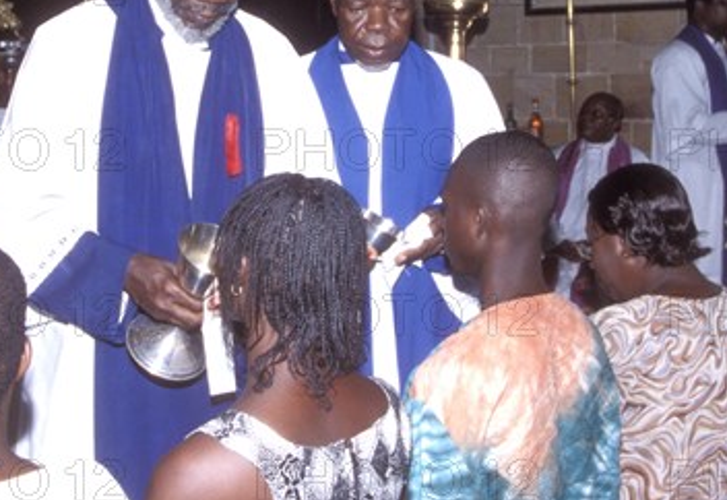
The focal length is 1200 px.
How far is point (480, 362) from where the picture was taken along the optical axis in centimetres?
202

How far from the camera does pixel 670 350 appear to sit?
234 cm

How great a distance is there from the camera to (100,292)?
8.10 ft

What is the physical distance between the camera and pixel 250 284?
1.87 meters

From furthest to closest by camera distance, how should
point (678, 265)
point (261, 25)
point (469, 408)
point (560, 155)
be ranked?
point (560, 155) → point (261, 25) → point (678, 265) → point (469, 408)

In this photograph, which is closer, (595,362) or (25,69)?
(595,362)

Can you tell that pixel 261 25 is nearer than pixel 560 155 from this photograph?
Yes

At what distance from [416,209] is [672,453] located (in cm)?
113

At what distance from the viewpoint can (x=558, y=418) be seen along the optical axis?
82.4 inches

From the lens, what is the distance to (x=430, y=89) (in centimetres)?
332

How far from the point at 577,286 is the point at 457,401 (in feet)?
17.3

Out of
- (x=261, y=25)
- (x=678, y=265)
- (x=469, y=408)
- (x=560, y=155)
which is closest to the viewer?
(x=469, y=408)

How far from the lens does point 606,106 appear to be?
747cm

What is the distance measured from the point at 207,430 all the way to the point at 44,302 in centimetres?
90

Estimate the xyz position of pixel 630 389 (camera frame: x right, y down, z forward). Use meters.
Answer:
(0.53, 0.28, 2.36)

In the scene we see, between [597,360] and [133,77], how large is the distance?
1215 mm

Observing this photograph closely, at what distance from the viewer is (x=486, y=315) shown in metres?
2.10

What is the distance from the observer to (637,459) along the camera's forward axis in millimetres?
2368

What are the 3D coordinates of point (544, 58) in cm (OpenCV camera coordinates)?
(143, -151, 936)

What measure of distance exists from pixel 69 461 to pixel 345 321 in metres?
0.49

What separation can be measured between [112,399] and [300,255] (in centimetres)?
97

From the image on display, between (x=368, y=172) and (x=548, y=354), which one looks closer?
(x=548, y=354)

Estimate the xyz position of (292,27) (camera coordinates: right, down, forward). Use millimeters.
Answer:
(-533, -1669, 9038)
